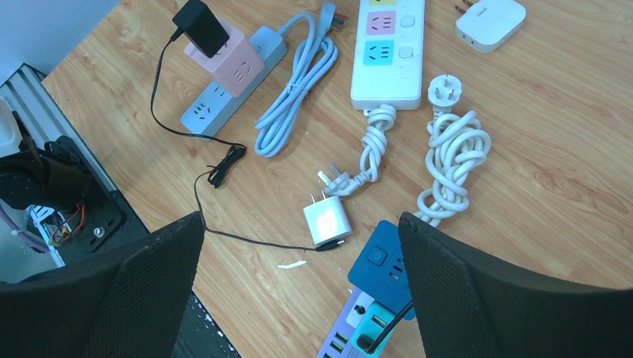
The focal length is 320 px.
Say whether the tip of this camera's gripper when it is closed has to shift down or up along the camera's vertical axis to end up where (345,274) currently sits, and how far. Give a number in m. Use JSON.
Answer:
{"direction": "down", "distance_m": 0.087}

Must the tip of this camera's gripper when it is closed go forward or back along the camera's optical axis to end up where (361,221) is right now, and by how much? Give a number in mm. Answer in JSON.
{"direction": "forward", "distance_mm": 211}

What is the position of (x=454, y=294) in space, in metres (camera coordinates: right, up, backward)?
(0.040, -0.033, -0.090)

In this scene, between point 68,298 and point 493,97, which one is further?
point 493,97

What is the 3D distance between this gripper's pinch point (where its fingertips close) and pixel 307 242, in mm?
226

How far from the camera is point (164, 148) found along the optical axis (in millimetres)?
456

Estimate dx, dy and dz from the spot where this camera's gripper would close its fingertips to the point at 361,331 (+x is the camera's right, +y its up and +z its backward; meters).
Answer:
(0.045, -0.106, -0.110)

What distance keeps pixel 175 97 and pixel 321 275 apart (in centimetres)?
33.5

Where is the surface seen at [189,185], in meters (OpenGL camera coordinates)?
(-0.165, -0.011, -0.429)

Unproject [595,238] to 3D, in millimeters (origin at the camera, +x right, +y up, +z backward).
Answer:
(267, -58, -301)

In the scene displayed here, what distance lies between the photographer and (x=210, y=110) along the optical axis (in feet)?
1.377

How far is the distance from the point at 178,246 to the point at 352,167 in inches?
10.99

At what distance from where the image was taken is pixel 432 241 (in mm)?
107

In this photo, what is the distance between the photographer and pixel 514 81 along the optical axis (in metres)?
0.359

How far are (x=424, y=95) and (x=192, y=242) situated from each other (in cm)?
33.2

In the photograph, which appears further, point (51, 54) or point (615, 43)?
point (51, 54)

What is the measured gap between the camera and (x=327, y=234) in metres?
0.339

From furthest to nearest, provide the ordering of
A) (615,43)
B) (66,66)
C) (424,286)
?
(66,66) → (615,43) → (424,286)

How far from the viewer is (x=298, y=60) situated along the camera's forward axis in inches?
15.98

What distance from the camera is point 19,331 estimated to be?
0.186 ft

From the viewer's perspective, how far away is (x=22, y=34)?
559 millimetres

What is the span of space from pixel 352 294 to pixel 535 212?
0.201 metres

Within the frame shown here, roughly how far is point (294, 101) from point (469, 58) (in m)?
0.215

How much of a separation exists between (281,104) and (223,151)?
0.101 meters

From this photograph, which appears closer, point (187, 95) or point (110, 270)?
point (110, 270)

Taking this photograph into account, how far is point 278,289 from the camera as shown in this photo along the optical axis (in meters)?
0.362

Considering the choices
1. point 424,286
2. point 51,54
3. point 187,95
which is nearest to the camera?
point 424,286
